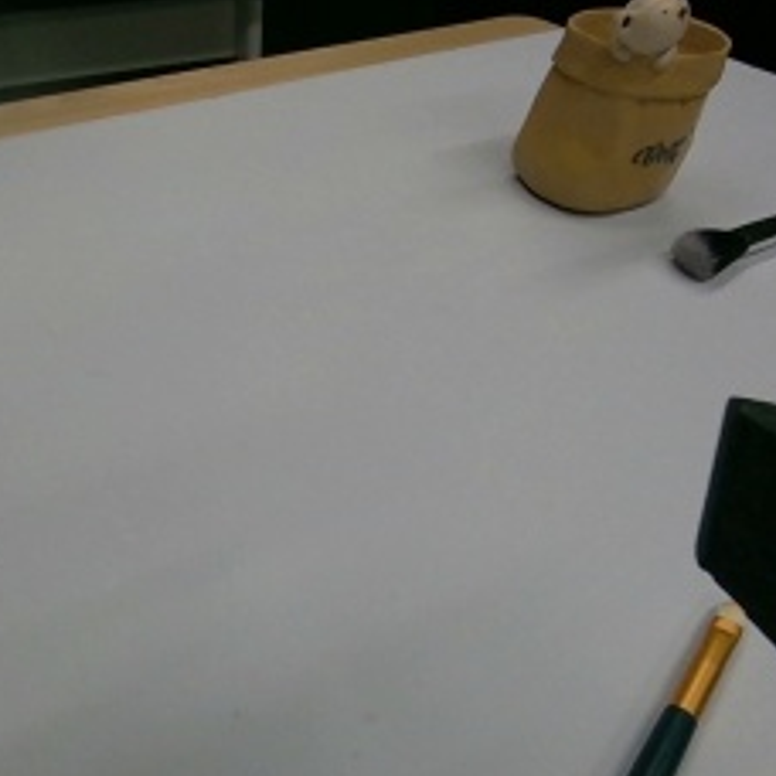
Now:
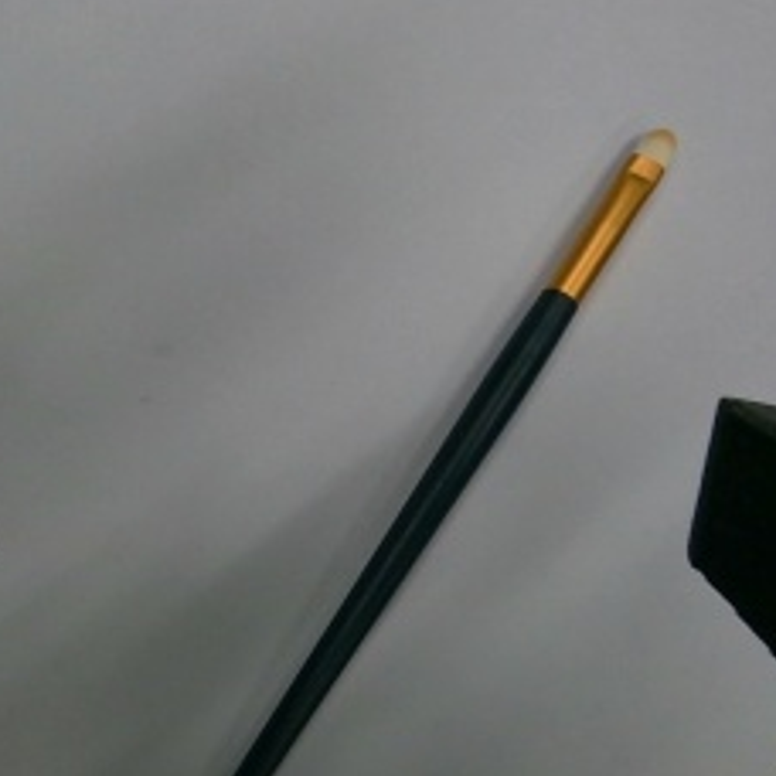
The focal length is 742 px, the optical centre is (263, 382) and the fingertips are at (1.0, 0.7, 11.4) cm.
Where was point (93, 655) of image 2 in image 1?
out of view
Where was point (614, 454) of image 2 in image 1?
out of view
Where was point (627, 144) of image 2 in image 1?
[709, 609]
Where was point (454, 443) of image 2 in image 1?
out of view
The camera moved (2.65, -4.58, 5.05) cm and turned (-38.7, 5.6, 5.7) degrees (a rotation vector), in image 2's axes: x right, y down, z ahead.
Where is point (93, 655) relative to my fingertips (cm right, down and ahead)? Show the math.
Match in image 1: out of view, so can't triangulate
Estimated depth: about 12.7 cm
Right of the camera = (x - centre x) * depth / focal length = (93 - 263) * 12.7 / 742 = -2.9 cm
Down from the camera = (y - centre y) * depth / focal length = (655 - 382) * 12.7 / 742 = 4.7 cm
From the fingertips = (right, down, depth) - fingertips = (-2.9, 4.7, 12.7) - (1.0, 0.7, 11.4) = (-3.9, 4.0, 1.3) cm
Between the fingers? no
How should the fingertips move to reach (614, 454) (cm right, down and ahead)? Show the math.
Match in image 1: out of view, so can't triangulate
Estimated depth: about 14.2 cm
Right of the camera = (x - centre x) * depth / focal length = (614 - 263) * 14.2 / 742 = 6.7 cm
Down from the camera = (y - centre y) * depth / focal length = (454 - 382) * 14.2 / 742 = 1.4 cm
From the fingertips = (right, down, depth) - fingertips = (6.7, 1.4, 14.2) - (1.0, 0.7, 11.4) = (5.7, 0.7, 2.8) cm
Between the fingers? no
